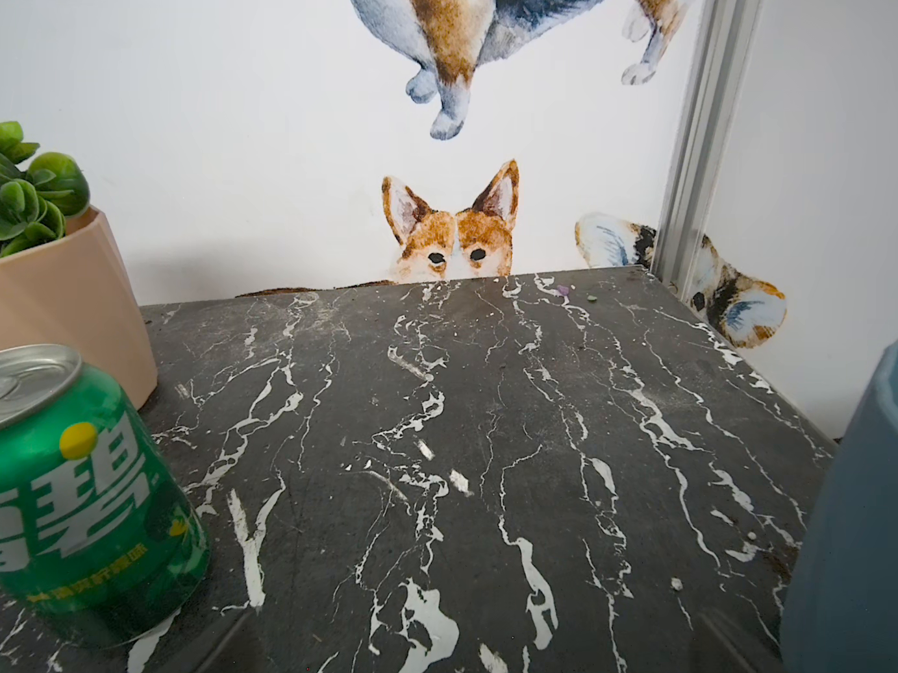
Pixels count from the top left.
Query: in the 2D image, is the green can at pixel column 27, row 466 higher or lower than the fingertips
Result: Higher
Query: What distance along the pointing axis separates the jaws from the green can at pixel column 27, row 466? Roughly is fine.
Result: 5 cm
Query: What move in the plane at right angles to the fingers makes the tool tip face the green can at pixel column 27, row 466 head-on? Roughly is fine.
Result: Left by 14 cm, up by 0 cm
